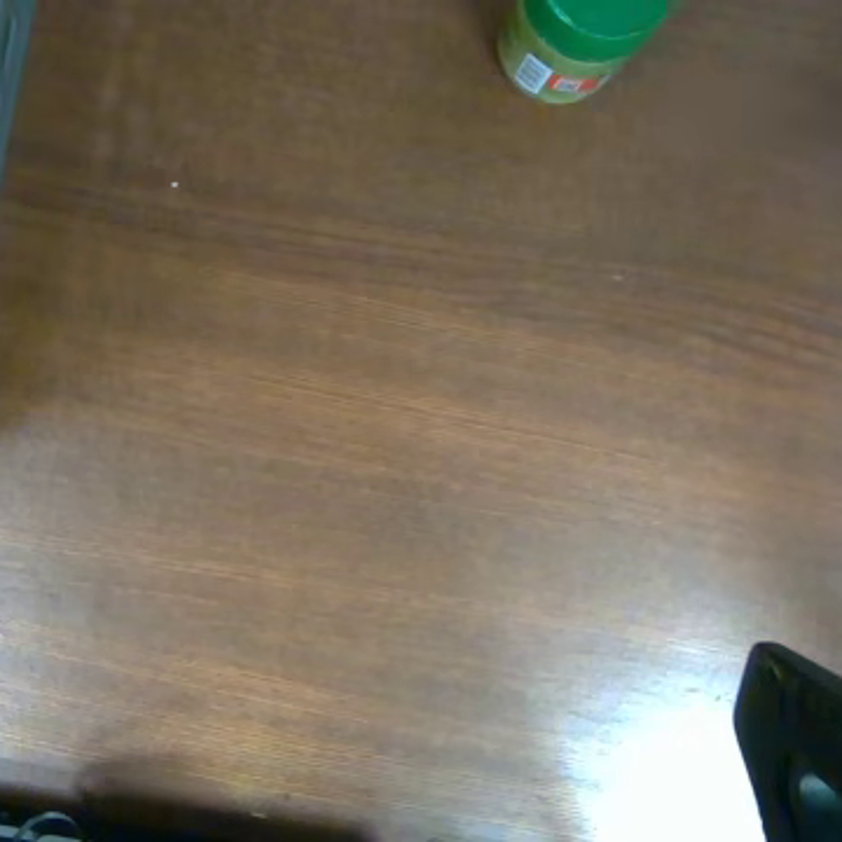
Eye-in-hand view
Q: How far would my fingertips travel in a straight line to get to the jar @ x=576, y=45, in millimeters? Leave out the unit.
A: 339
